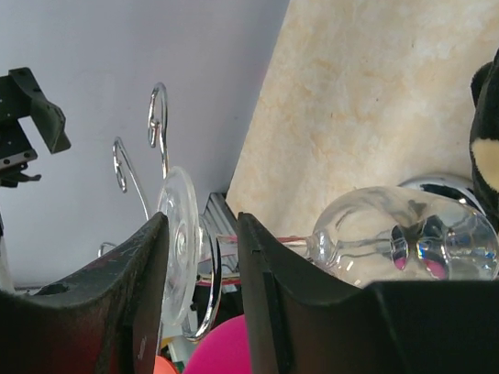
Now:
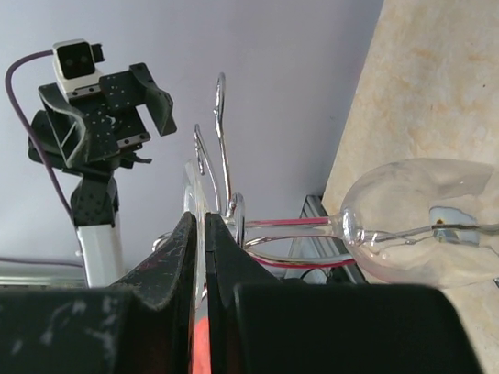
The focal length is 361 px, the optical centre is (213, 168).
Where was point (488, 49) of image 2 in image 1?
[380, 67]
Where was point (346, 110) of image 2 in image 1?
[249, 111]
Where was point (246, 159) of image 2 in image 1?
[151, 159]
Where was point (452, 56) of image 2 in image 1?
[350, 70]
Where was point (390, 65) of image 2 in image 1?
[293, 72]
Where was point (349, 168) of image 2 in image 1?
[253, 167]
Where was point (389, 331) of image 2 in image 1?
on the gripper
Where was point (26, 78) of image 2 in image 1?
out of view
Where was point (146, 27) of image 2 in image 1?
[38, 9]
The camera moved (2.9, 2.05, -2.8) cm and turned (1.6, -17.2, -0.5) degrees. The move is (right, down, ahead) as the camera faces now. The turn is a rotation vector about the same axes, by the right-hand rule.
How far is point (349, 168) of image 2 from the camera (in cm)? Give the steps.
In image 1: (253, 167)
Lens distortion: small
With the camera's turn undone = (253, 167) rotated by (-1.6, 17.2, 0.5) degrees = (370, 178)
Parallax in x = 370 - 349 = 21 px
Pixels from centre = 370 - 213 = 157 px
Depth = (focal length × move right - pixels from centre × move ahead) / parallax = (361 × 2.9 - 157 × (-2.8)) / 21 = (1046.9 - (-439.6)) / 21 = 1486.5 / 21 = 70.8 cm
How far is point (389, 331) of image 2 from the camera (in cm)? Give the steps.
In image 1: it moves with the camera, so can't triangulate
Depth ≈ 3.2 cm
